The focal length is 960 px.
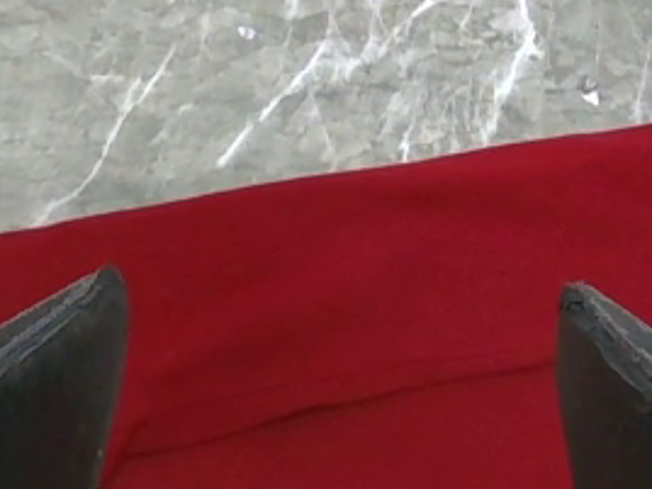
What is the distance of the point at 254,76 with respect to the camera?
0.416m

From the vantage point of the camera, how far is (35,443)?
0.114 metres

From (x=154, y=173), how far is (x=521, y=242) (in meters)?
0.163

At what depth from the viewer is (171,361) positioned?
0.356 metres

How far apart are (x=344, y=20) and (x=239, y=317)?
155mm

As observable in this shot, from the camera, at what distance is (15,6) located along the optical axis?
39.2cm

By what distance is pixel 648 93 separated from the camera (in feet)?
1.585

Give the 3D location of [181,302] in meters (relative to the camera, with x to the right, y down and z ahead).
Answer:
(-0.054, 0.022, 0.366)

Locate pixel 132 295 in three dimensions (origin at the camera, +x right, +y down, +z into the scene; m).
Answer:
(-0.072, 0.019, 0.362)

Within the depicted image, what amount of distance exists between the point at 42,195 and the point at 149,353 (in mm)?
75

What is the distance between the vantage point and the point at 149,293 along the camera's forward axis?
36.4cm

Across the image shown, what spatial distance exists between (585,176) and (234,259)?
0.579 ft

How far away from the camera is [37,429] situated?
0.115 m

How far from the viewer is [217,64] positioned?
0.413 metres

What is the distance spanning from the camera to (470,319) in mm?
403

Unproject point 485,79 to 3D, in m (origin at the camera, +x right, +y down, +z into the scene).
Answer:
(0.077, -0.080, 0.454)

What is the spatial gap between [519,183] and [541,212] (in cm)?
1.7

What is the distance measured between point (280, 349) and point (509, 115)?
0.546 ft
